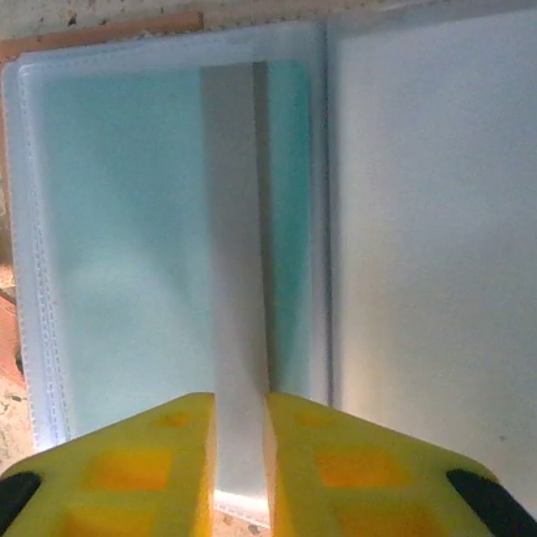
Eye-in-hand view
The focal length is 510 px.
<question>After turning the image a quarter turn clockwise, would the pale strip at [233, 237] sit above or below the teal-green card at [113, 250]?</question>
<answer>below</answer>
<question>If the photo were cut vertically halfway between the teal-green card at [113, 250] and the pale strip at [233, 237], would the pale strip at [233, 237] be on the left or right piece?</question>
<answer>right</answer>
